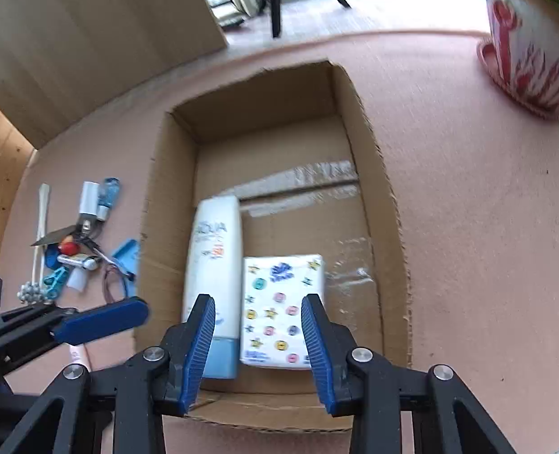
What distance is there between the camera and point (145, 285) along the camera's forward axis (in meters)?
0.182

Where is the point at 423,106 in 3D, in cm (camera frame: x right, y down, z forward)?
(15.3, -12.3, 24.1)

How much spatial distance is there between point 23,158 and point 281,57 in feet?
2.208

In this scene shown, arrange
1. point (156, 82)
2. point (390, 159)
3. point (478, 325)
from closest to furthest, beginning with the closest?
point (478, 325)
point (390, 159)
point (156, 82)

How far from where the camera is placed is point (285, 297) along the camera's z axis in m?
0.175

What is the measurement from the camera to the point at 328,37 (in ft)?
1.047

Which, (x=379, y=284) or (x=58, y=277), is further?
(x=58, y=277)

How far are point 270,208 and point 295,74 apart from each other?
0.122 meters

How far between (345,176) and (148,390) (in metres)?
0.212

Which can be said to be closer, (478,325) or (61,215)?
(478,325)

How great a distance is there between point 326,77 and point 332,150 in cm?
6.8

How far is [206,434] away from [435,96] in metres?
0.398

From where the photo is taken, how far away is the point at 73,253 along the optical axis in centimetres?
28.0

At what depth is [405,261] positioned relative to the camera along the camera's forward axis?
5.35 inches

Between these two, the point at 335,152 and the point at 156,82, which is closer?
the point at 335,152

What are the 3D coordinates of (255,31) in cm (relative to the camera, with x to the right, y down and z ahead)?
(-3.2, -32.1, 37.3)

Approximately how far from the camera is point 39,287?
27.6cm

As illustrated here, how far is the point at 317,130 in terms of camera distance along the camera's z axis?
0.252 metres

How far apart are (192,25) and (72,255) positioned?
38.1cm

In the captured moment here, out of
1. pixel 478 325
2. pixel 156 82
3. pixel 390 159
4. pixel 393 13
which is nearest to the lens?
pixel 478 325

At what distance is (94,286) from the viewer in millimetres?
264

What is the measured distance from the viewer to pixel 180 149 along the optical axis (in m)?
0.252

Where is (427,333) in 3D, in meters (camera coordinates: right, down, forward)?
(0.111, 0.078, 0.175)
